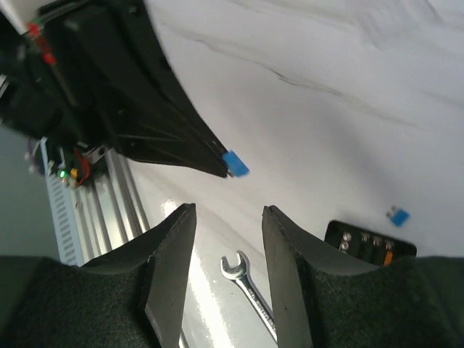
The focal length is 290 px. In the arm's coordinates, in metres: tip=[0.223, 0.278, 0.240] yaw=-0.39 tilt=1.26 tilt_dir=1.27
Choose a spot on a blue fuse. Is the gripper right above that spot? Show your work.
Blue fuse: at (399, 215)
Spot straight below the gripper: (277, 253)
Offset right in the image ≈ 0.140 m
Offset up in the image ≈ 0.036 m
Image right, in the arm's axes = (cos(yaw), sin(yaw)) = (cos(-0.39), sin(-0.39)) = (0.925, -0.380)
Image up, in the arm's axes = (-sin(yaw), cos(yaw)) = (0.380, 0.925)
Move = offset right × image right + offset up × image up = 0.140 × (0.925, -0.380) + 0.036 × (0.380, 0.925) = (0.143, -0.020) m
Target = tip + move = (0.223, 0.278) + (0.143, -0.020) = (0.366, 0.258) m
Length of the move = √(0.143² + (-0.020)²) = 0.144 m
Lined up (within 0.02 m)? 0.144 ≥ 0.02, so no
